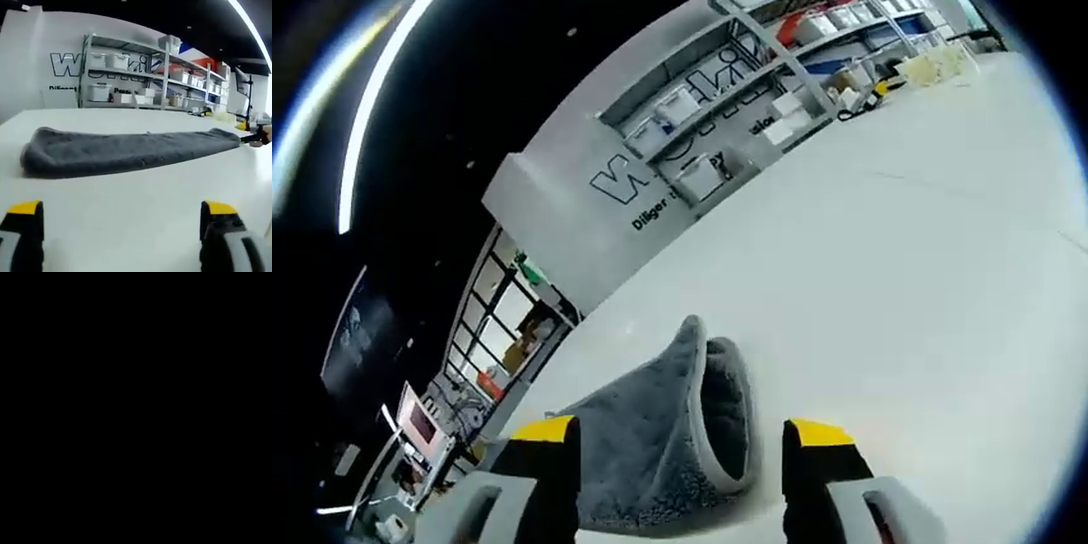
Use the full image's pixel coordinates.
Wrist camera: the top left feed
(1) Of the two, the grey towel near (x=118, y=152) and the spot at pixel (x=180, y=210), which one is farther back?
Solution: the grey towel near (x=118, y=152)
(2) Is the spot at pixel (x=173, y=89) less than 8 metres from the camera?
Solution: yes
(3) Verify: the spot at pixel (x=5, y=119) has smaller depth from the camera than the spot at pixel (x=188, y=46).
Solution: yes
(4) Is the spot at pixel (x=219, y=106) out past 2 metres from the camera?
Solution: yes
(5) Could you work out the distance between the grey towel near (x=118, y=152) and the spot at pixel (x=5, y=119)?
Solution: 2.88 metres
